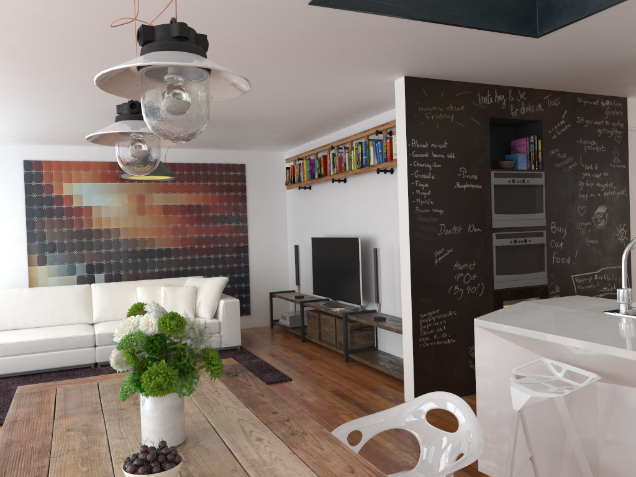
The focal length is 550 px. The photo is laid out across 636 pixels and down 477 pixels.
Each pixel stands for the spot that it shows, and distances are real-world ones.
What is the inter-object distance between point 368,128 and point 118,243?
358 cm

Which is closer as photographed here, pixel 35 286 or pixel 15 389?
pixel 15 389

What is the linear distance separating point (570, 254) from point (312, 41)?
305 centimetres

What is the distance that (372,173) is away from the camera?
5.73 meters

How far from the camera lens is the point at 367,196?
5.85m

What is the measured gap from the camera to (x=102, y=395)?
2233 millimetres

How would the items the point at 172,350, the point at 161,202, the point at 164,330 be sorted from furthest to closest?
the point at 161,202
the point at 172,350
the point at 164,330

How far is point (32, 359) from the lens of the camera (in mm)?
5413

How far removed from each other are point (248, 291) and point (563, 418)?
5992mm

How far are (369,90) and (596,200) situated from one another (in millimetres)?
2315

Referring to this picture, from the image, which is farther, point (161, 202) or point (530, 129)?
point (161, 202)

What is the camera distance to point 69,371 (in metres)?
5.54

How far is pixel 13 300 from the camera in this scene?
5.91 m

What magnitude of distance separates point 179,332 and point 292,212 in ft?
20.5

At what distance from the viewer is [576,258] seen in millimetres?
4898

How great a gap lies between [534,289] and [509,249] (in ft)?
1.42

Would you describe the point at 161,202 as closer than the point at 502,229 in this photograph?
No

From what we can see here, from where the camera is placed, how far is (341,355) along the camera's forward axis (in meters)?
5.94

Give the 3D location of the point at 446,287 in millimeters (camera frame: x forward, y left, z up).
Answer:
(4320, -1011, -382)

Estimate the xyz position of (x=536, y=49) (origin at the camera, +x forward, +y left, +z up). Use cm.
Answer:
(363, -144, 124)

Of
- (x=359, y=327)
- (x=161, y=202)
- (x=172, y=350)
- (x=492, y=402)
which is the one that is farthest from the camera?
(x=161, y=202)

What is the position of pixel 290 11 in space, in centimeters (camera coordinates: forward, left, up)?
(285, 14, 117)

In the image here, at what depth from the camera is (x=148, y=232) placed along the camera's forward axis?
23.7 ft
